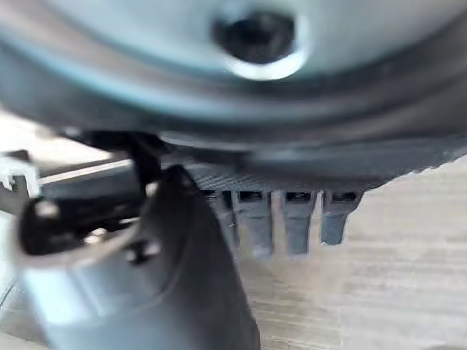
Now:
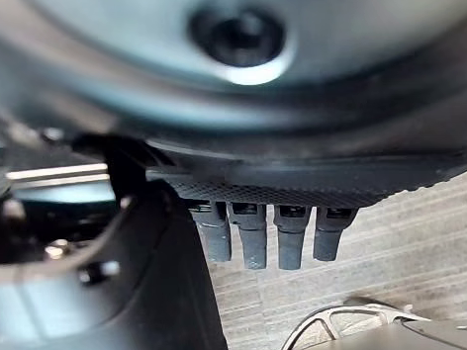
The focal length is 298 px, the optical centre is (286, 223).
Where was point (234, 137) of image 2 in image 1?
on the gripper
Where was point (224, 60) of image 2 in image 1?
moved
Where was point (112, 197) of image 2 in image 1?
moved
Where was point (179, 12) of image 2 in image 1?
moved
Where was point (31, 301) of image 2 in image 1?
moved
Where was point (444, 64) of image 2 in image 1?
on the gripper
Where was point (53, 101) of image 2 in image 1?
moved
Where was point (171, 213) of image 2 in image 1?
on the gripper
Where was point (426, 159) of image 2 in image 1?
on the gripper
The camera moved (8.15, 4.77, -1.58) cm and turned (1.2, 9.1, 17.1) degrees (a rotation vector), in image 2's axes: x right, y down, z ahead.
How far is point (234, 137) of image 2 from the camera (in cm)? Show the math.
In image 1: it moves with the camera, so can't triangulate
Depth by eye ~ 5.6 cm
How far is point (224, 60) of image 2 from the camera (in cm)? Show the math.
In image 1: it moved, so can't triangulate
Depth by eye ~ 4.5 cm
